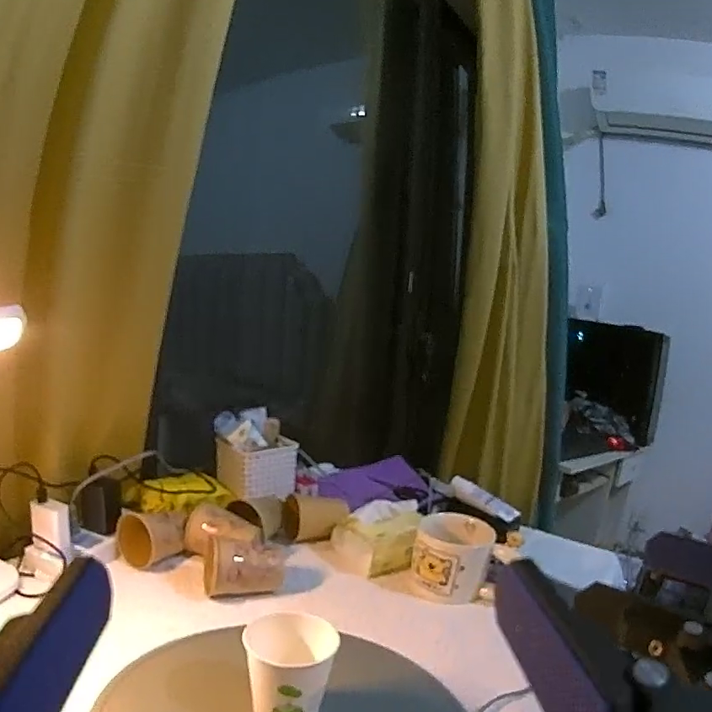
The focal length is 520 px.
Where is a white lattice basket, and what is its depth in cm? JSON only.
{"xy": [266, 471], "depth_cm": 76.3}
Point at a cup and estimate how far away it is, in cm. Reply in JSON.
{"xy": [290, 650], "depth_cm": 40.0}
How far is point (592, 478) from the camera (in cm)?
152.2
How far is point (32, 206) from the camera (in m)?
0.511
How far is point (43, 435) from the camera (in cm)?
56.9
